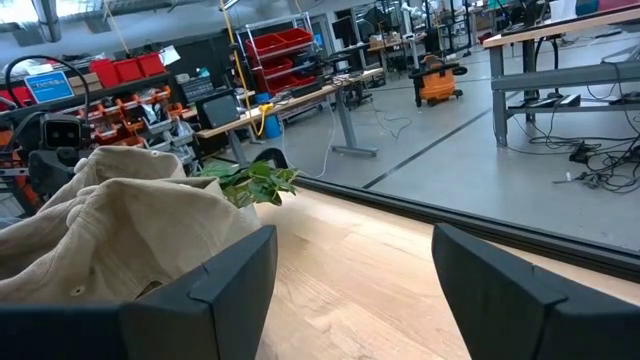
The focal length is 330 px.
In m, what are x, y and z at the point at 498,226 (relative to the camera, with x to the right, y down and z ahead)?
(0.200, 0.051, 0.361)

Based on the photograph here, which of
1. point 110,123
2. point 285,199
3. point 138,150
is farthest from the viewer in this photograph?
point 110,123

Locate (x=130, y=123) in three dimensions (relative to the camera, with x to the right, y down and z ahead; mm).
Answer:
(-1237, -377, 2064)

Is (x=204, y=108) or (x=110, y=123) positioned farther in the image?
(x=204, y=108)

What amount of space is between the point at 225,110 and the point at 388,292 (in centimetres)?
228.2

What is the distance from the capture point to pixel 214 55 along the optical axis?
16.791 feet

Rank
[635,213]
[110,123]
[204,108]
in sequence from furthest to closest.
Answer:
[204,108], [110,123], [635,213]

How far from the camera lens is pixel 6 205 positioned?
2.14m

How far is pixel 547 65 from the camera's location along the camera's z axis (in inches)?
113.55

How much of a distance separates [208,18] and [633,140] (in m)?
5.40

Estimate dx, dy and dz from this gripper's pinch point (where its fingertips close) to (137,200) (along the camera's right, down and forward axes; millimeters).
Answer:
(-144, -5, 123)

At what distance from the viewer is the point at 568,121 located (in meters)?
2.63

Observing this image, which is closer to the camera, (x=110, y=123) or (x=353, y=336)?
(x=353, y=336)

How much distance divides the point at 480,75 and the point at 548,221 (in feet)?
13.44

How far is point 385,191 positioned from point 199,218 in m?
2.25

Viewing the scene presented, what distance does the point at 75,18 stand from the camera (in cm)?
428.3

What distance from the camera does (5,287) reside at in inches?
7.14

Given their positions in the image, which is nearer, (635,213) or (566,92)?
(635,213)

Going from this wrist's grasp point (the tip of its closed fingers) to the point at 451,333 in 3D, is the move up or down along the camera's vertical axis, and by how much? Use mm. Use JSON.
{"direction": "down", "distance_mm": 109}

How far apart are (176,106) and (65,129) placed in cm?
188.1

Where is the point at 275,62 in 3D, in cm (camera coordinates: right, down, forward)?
(-78.2, -202.3, 544.0)

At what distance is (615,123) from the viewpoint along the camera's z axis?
93.07 inches

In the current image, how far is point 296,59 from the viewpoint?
18.229 ft

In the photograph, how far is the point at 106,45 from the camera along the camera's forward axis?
4479mm

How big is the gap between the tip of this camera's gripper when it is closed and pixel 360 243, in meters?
0.33

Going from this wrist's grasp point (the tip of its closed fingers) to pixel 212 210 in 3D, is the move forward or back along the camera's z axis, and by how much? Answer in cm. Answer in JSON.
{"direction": "forward", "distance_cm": 12.5}

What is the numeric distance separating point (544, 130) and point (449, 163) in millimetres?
857
